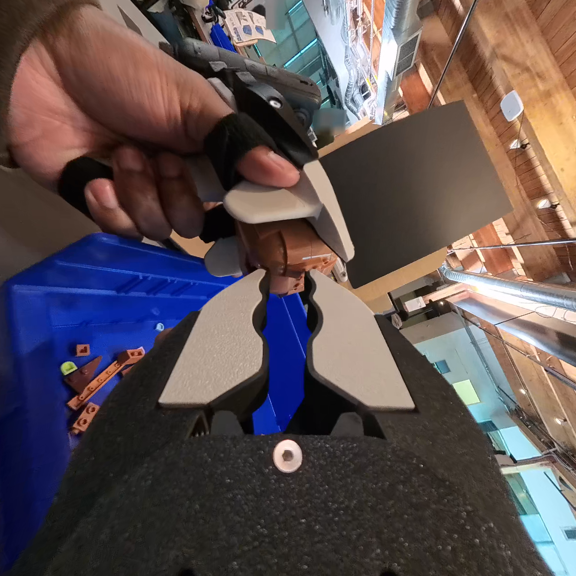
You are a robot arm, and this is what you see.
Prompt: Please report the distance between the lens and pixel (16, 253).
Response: Approximately 0.174 metres.

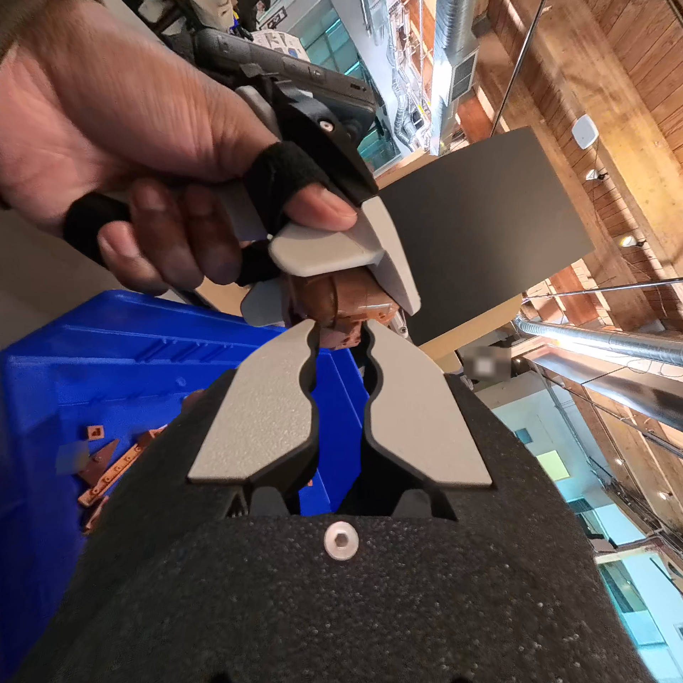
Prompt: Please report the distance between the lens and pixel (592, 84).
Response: Approximately 2.553 metres.

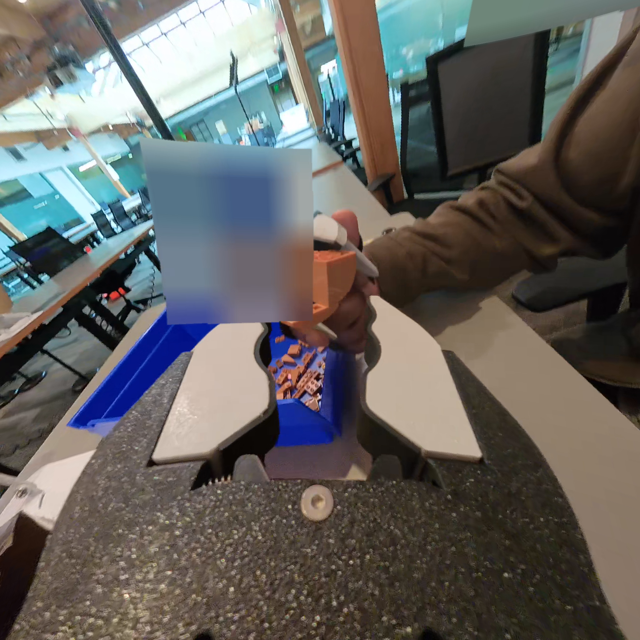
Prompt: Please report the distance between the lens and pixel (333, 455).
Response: Approximately 0.276 metres.

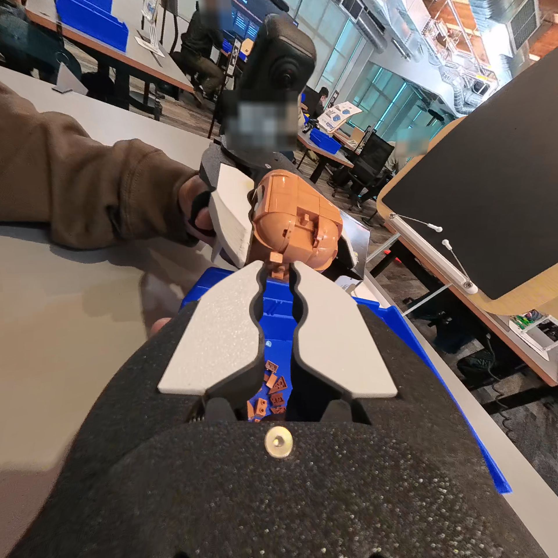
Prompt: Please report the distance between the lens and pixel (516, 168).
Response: Approximately 0.395 metres.

